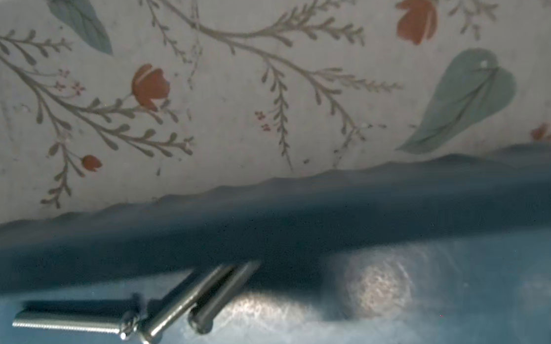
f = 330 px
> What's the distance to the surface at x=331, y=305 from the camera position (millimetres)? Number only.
108
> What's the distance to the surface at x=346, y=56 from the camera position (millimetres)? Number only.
97
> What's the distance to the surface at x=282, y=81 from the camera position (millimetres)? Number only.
99
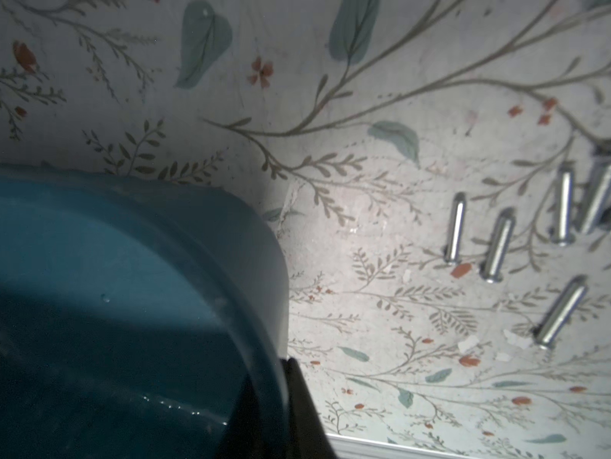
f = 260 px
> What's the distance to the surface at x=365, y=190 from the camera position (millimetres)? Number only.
127
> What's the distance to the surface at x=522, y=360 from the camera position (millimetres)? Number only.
181
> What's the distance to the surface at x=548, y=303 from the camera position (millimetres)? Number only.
152
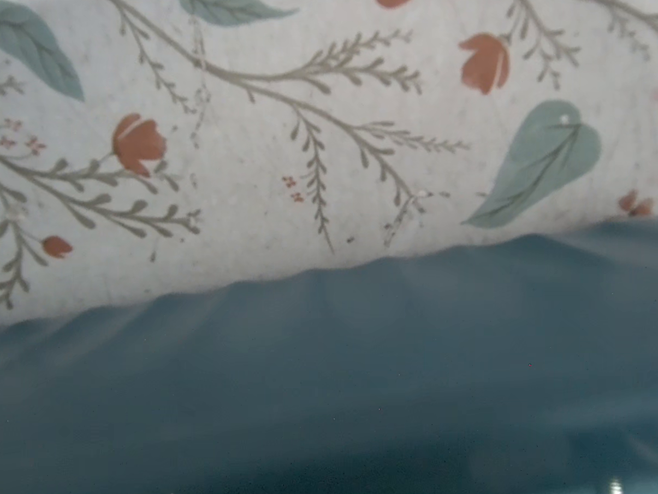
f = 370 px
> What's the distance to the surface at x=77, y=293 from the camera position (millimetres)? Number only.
93
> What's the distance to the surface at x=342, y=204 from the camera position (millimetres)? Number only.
87
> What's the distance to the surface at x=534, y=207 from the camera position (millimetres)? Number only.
87
